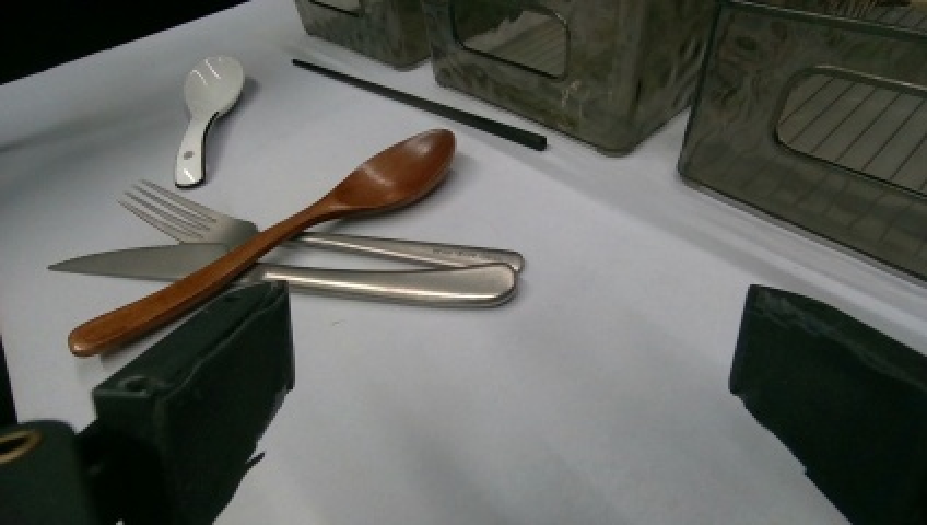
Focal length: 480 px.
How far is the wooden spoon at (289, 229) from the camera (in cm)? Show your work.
Actual span ≈ 17.6 cm
Edges: (68, 341), (453, 148)
Apparent span = √((453 - 68)² + (341 - 148)²) = 431 px
Distance = focal length × actual span / apparent span = 480 × 17.6 / 431 = 19.6 cm
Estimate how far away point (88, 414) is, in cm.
17.1
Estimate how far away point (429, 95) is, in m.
0.306
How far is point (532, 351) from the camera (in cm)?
16.5
